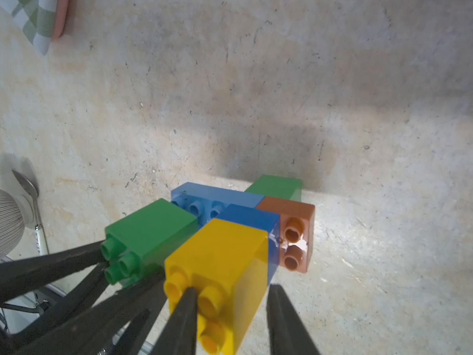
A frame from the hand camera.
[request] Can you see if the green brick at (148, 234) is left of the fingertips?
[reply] Yes
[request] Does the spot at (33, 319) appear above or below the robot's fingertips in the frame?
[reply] Below
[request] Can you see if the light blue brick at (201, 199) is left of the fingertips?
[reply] Yes
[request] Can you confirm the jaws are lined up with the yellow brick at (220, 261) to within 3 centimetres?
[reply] Yes
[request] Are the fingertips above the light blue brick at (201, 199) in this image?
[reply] No
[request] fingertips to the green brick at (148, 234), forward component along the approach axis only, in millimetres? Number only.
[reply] 25
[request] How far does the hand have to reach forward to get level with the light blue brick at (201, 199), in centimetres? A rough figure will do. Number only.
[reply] 5
